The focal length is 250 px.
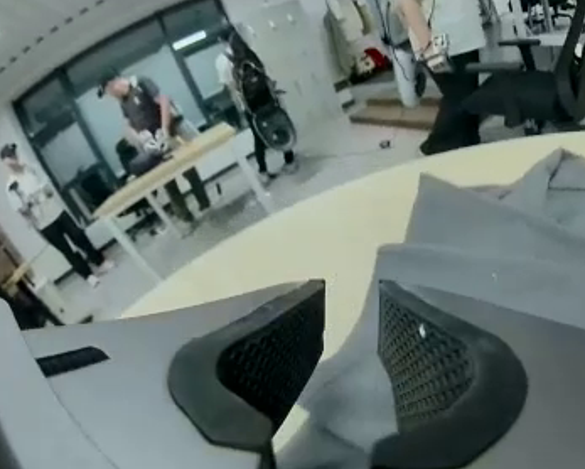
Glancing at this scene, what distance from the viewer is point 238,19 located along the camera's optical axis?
2.725m

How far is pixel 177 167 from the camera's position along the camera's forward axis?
137.6cm

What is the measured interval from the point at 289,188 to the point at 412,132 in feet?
4.115

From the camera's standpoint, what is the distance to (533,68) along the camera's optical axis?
2.476 feet

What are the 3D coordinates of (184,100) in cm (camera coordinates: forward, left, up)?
(330.6, 163.9, 181.8)

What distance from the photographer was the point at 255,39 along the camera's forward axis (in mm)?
2549

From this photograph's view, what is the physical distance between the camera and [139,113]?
1.992 m

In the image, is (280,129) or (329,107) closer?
(280,129)

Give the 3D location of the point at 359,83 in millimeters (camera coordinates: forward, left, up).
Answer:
(3330, -984, 2278)

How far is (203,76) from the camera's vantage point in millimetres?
3204

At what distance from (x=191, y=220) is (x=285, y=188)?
1106 mm

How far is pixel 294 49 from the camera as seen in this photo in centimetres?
274.0

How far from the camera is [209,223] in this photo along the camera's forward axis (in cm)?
253.7

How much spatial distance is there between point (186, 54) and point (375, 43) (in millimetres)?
2908

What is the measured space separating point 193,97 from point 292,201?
2.513 m

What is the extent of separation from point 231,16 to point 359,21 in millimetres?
1926

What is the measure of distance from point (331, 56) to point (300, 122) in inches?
48.81

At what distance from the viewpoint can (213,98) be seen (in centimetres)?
337.0

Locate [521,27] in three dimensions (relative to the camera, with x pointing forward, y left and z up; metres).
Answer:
(0.676, -1.152, 0.988)
